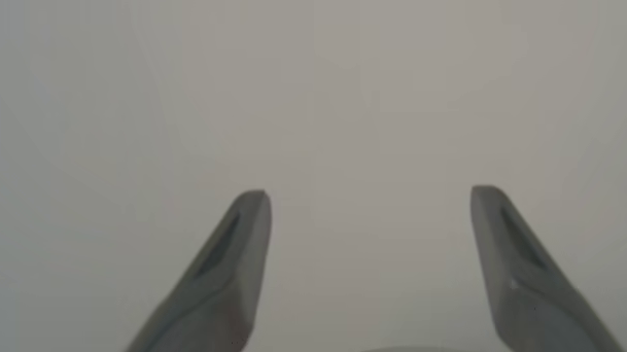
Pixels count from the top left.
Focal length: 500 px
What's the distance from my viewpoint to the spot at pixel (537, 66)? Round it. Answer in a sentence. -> I'd estimate 17 in.
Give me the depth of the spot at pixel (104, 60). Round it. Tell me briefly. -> Estimated at 22 in.
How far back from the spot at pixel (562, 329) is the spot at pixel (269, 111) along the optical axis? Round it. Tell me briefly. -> 18 in.
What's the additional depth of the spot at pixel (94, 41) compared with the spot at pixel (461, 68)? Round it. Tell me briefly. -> Around 4 in, I think.
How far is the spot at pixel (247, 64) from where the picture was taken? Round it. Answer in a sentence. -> I'd estimate 20 in.
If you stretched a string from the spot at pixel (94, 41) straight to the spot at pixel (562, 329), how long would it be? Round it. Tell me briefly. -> Somewhere around 22 in.
